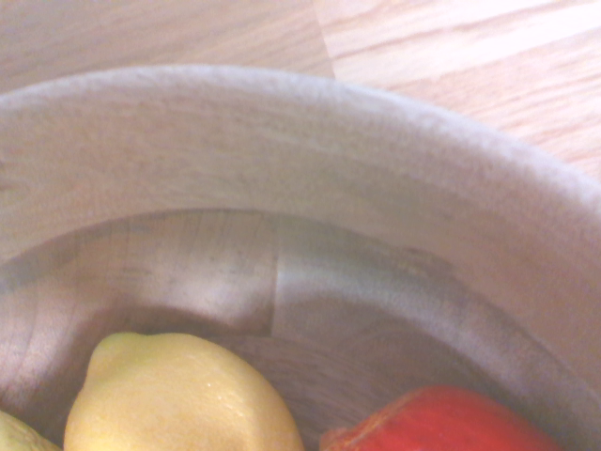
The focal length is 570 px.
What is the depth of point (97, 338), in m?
0.20
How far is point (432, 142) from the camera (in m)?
0.12
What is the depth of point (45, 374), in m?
0.20
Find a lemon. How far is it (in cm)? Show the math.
Position in the image: (178, 399)
Edges: (80, 391), (275, 391)
Apparent size = 275 - 80 = 195 px
Physical size ≈ 6.0 cm
Distance = focal length * physical size / apparent size = 570 * 6.0 / 195 = 17.5 cm
